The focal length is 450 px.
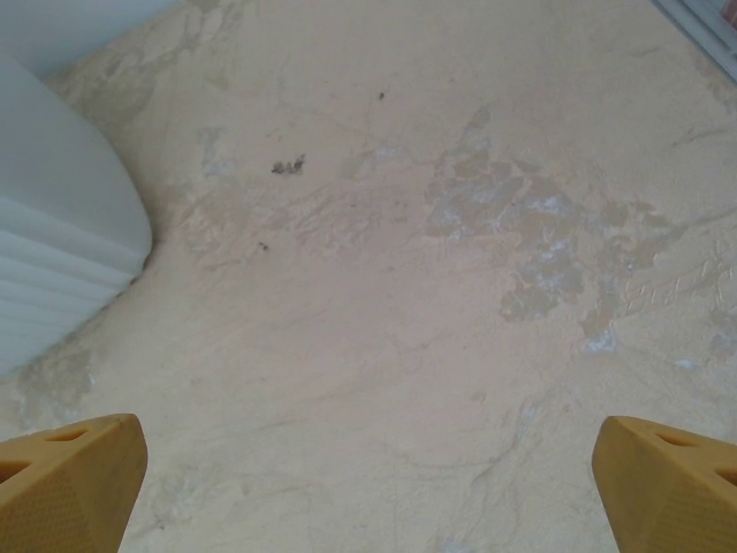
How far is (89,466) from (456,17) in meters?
0.427

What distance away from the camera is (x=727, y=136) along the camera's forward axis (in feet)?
1.012

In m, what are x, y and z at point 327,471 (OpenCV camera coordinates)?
(-0.026, 0.135, 0.309)

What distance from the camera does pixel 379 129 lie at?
380 millimetres

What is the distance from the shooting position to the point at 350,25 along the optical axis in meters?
0.422

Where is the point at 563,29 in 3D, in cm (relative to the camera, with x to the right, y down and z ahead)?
(16.0, -19.8, 36.4)

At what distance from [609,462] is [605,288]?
9.47 inches

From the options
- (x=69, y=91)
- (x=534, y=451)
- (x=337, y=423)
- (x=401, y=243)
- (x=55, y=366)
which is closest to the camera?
(x=534, y=451)

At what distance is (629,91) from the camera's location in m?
0.335

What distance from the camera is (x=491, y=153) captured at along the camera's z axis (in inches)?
13.70

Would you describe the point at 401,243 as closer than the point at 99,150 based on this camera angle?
Yes

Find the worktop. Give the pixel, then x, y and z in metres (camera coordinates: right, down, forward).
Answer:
(402, 288), at (0.027, 0.011, 0.334)

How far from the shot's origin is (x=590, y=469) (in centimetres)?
27.1

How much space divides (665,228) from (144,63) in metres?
0.507

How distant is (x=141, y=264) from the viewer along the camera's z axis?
1.247 ft

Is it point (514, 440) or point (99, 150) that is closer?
point (514, 440)

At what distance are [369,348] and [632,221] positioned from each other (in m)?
0.202

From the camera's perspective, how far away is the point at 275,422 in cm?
32.8
